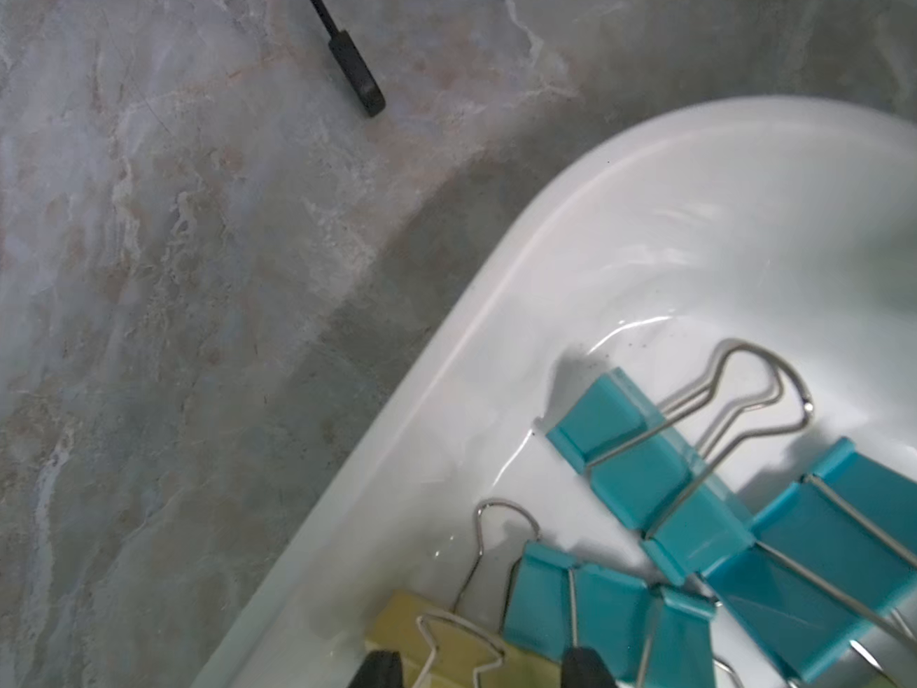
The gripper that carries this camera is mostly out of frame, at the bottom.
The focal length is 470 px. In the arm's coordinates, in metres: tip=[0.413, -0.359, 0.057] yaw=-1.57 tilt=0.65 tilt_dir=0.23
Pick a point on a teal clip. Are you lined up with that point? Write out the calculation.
Teal clip: at (625, 613)
Where the gripper would land if it went straight down: (499, 630)
Gap right in the image ~ 0.033 m
Gap up in the image ~ 0.005 m
Image right, in the arm's axes = (cos(yaw), sin(yaw)) = (cos(-1.57), sin(-1.57)) = (0.001, -1.000)
Image up, in the arm's axes = (-sin(yaw), cos(yaw)) = (1.000, 0.001)
Move = gap right * image right + gap up * image up = 0.033 * (0.001, -1.000) + 0.005 * (1.000, 0.001) = (0.005, -0.033) m
Target = tip + move = (0.413, -0.359) + (0.005, -0.033) = (0.418, -0.392) m
Length of the move = sqrt(0.005**2 + (-0.033)**2) = 0.033 m
Lined up (within 0.02 m)? 0.033 >= 0.02, so no
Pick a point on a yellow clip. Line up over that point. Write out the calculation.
Yellow clip: at (522, 683)
Where the gripper would land if it went straight down: (499, 630)
Gap right in the image ~ 0.006 m
Gap up in the image ~ -0.011 m
Image right, in the arm's axes = (cos(yaw), sin(yaw)) = (cos(-1.57), sin(-1.57)) = (0.001, -1.000)
Image up, in the arm's axes = (-sin(yaw), cos(yaw)) = (1.000, 0.001)
Move = gap right * image right + gap up * image up = 0.006 * (0.001, -1.000) + (-0.011) * (1.000, 0.001) = (-0.011, -0.006) m
Target = tip + move = (0.413, -0.359) + (-0.011, -0.006) = (0.402, -0.365) m
Length of the move = sqrt((-0.011)**2 + (-0.006)**2) = 0.013 m
Lined up to begin with (within 0.02 m)? 0.013 < 0.02, so yes
